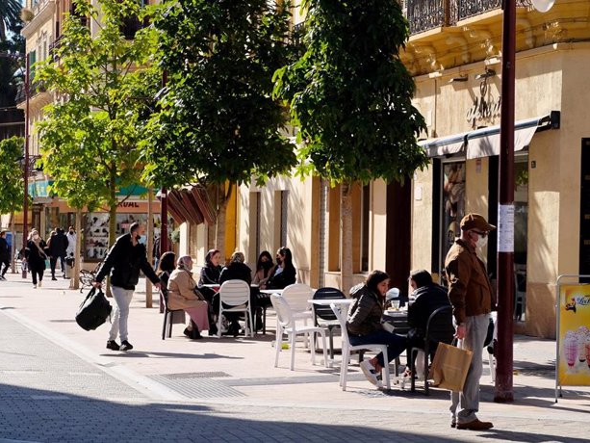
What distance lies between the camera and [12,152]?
60953 mm

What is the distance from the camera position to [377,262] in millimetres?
28125

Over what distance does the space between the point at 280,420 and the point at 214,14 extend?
13663mm

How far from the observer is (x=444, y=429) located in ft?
37.3

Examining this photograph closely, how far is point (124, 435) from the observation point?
10621mm

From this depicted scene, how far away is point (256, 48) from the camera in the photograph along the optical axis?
2526cm

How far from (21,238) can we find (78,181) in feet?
126

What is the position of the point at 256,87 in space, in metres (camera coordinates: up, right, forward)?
(2.56, -0.73, 24.93)

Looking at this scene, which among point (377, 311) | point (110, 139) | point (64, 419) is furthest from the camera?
point (110, 139)

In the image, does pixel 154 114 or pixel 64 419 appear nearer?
pixel 64 419

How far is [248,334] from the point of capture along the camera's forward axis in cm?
2215

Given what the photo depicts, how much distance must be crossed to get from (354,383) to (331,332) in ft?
7.99

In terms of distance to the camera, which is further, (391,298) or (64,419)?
(391,298)

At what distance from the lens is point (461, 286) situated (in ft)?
37.1

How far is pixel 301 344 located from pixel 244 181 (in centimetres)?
497

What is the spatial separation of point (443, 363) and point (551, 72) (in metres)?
11.2

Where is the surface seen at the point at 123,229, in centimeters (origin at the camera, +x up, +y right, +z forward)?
(-37, -766, 5831)

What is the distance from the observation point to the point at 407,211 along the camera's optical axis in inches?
1101

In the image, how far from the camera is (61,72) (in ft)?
114

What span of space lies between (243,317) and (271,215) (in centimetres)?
1398

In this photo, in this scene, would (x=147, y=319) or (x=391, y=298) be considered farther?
(x=147, y=319)

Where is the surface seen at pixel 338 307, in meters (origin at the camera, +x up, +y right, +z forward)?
(-1.11, 0.56, 16.85)

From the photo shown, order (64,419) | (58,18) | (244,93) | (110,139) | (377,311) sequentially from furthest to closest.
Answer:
1. (58,18)
2. (110,139)
3. (244,93)
4. (377,311)
5. (64,419)
